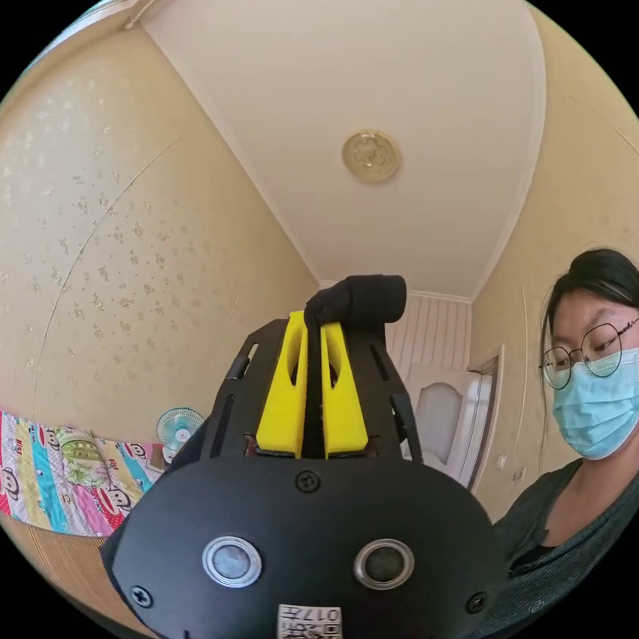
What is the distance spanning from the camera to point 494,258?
1.927m

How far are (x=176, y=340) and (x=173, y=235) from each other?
0.912m

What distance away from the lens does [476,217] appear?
162.0 centimetres

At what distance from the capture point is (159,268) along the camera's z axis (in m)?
1.397

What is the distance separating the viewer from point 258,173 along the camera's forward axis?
78.82 inches

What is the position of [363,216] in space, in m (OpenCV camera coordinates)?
(0.506, -1.174, 2.222)

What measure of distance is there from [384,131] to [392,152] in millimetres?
202

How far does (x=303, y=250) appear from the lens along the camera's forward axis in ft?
10.426

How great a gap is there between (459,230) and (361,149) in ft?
4.325

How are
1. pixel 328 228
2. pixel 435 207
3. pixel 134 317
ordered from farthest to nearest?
pixel 328 228, pixel 435 207, pixel 134 317

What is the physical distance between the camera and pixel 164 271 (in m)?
1.445

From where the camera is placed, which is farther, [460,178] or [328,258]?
[328,258]

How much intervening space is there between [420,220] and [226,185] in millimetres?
2088

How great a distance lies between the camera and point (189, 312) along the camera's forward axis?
1.727m

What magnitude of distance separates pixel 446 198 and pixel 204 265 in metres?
2.418

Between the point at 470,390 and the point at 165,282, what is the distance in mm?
3660

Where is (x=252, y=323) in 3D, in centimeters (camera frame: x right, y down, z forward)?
(-83.2, 5.3, 252.7)

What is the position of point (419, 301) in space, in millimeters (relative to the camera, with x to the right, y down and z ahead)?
(1605, -291, 3174)

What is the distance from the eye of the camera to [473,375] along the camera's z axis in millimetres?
2383

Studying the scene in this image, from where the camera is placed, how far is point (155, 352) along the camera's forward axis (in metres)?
1.450

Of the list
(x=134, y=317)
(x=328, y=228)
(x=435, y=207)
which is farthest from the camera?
(x=328, y=228)

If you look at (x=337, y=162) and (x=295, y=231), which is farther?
(x=295, y=231)

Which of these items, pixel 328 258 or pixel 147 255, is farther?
pixel 328 258
